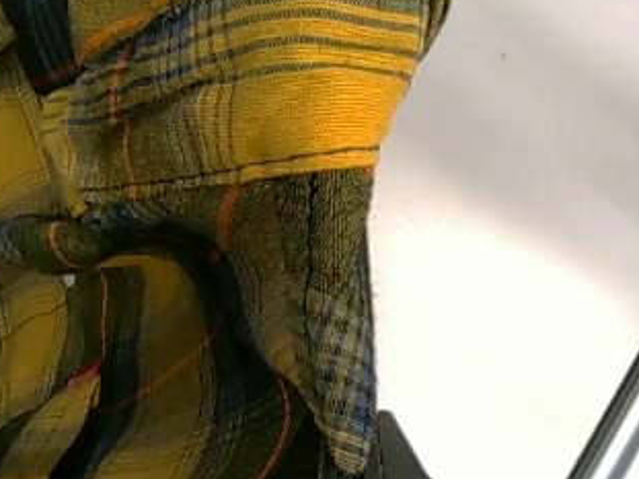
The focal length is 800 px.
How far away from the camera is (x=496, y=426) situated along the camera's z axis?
0.478 meters

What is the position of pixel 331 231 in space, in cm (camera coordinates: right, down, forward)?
(0.2, -0.1, 11.3)

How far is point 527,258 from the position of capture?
513 millimetres

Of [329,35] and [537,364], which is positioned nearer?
[329,35]

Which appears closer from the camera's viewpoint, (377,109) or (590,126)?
(377,109)

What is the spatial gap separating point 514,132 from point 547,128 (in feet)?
0.081

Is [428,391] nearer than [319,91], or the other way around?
[319,91]

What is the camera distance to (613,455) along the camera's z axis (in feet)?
1.592

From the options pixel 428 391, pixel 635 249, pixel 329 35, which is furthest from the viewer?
pixel 635 249

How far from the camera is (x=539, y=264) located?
514mm

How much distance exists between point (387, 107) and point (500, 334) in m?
0.401

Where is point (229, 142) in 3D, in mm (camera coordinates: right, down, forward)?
(-13, -14, 120)

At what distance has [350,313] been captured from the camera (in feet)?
0.370

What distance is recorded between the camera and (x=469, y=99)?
53.7 centimetres

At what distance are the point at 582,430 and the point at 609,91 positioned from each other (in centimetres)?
23.8

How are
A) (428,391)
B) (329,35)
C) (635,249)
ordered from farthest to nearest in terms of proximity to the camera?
(635,249), (428,391), (329,35)

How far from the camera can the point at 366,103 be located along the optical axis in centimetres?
11.4

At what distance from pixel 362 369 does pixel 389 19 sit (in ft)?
0.160

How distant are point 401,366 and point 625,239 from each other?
183mm

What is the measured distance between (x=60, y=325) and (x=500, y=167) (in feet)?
0.982

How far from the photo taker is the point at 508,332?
497mm

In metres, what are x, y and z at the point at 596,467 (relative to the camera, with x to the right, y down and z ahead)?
(0.174, 0.143, 0.481)

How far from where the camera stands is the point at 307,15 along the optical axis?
0.111 metres
